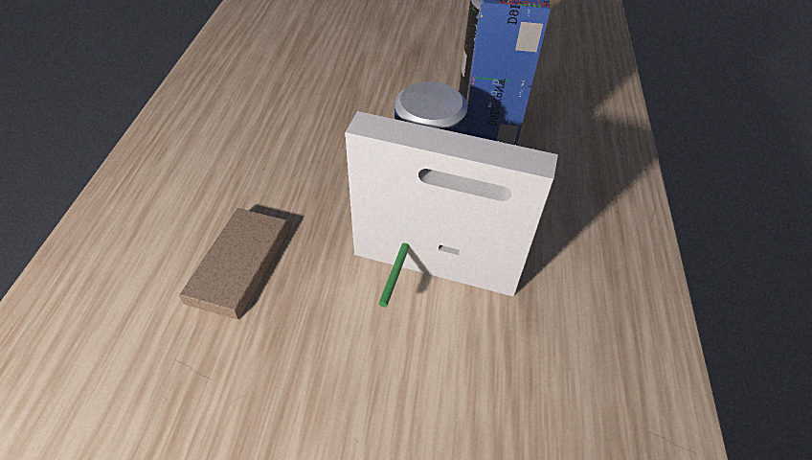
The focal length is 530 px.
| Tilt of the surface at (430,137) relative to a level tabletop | 0° |
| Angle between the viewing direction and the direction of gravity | 40° |
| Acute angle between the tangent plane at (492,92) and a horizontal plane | 90° |
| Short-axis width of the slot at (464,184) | 1.4cm |
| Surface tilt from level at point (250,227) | 0° |
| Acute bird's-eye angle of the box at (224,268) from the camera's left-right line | 74° |
